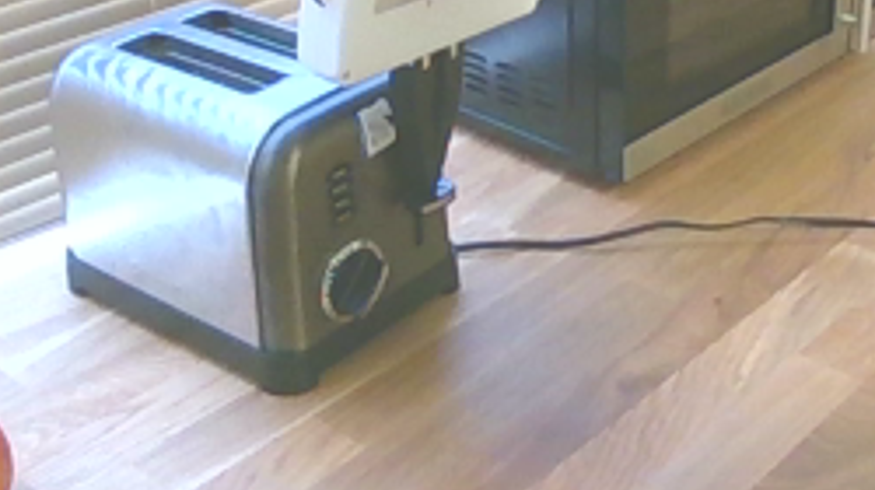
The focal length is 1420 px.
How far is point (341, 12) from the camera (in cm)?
79.1
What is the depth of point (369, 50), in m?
0.820
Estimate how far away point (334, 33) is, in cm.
79.5
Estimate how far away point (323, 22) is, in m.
0.798
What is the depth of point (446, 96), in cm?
90.7
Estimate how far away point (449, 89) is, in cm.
90.8
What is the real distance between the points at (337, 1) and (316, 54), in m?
0.036
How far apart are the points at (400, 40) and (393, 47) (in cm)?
0.7
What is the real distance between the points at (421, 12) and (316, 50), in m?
0.074
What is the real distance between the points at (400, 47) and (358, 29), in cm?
4.1
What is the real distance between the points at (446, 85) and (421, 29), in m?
0.060
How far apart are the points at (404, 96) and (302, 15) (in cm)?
10.8
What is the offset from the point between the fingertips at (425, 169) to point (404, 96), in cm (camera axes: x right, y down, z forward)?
-0.9, -4.6, -3.8
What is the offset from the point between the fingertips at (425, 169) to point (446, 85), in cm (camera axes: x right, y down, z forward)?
1.7, -5.4, -2.8
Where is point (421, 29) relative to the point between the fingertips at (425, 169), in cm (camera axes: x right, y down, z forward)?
0.7, -8.5, -7.8
